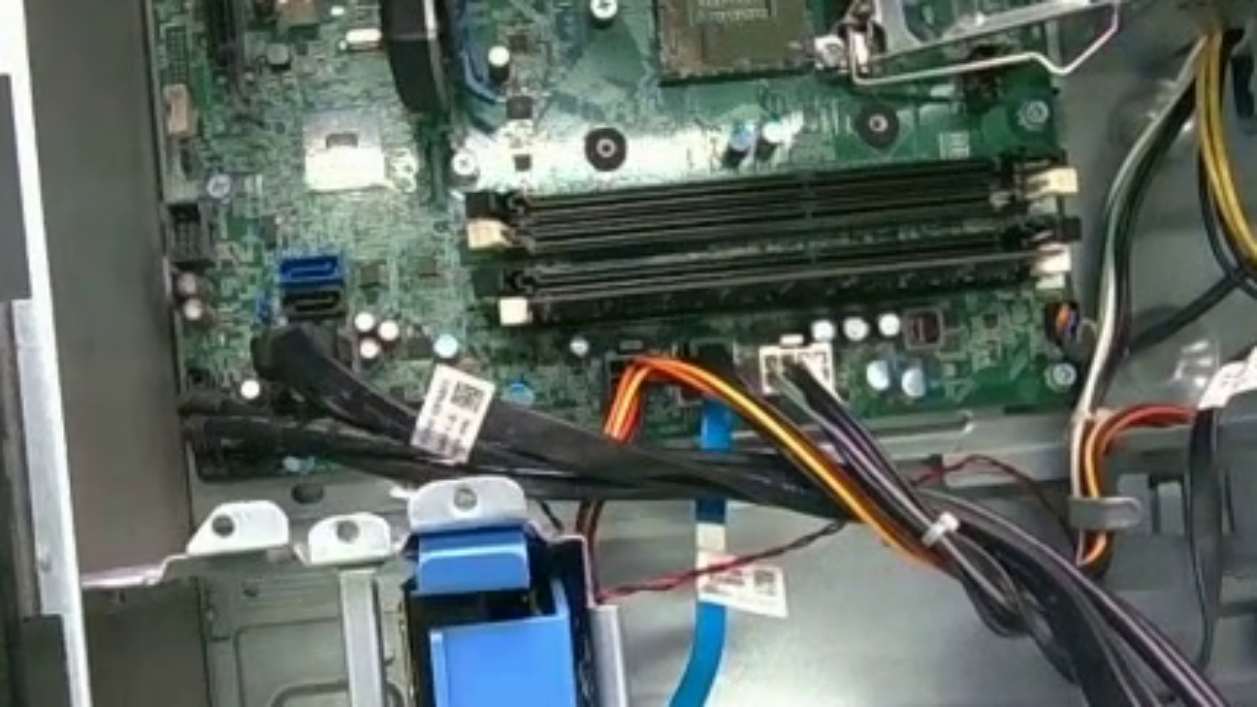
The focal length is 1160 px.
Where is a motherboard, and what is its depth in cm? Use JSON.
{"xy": [519, 112], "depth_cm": 31.5}
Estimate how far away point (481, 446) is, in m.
0.248
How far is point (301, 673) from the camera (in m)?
0.325
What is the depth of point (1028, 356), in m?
0.317
